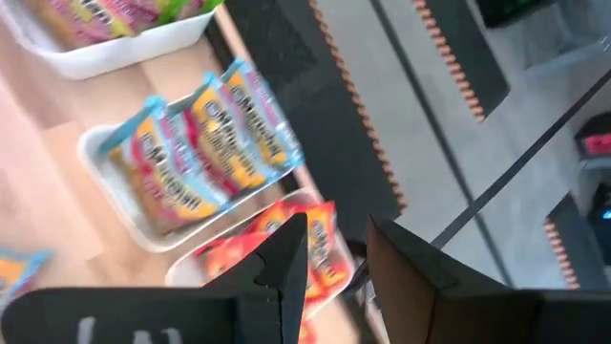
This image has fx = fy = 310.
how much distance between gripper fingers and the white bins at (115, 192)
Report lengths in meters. ~0.303 m
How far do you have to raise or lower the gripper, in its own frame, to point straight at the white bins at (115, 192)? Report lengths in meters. down: 0.076 m
